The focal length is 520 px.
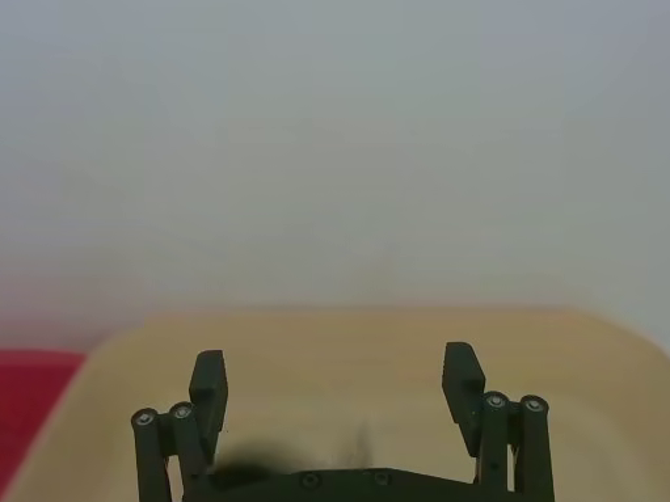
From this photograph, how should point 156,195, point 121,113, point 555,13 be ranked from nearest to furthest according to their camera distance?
point 555,13 < point 121,113 < point 156,195

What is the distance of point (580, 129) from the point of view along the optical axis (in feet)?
0.897

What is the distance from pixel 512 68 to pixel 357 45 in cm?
7.7

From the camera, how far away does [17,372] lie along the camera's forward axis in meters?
0.302

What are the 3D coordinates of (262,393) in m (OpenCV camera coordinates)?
(-0.049, 0.098, 0.348)

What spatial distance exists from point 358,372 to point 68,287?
0.202m

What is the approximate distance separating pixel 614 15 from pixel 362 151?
13.2 cm

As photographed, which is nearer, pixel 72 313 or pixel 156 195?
pixel 156 195

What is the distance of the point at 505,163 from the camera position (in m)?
0.285

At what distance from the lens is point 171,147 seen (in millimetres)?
284

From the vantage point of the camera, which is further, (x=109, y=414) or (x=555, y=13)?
(x=109, y=414)

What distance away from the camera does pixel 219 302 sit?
0.339 meters

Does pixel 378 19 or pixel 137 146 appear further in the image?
pixel 137 146

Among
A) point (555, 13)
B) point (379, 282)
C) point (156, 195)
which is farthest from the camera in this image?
point (379, 282)

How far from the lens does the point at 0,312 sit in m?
0.348

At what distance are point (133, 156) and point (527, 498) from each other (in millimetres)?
260

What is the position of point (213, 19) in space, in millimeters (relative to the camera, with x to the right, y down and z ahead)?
(-59, -112, 249)

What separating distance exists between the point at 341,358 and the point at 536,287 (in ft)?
0.431

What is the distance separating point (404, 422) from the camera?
0.343 m

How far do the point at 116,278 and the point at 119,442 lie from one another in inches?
4.14

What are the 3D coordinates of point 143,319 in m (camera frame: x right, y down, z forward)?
(-0.132, 0.047, 0.348)

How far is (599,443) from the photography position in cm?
33.2

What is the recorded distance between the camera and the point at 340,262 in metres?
0.321
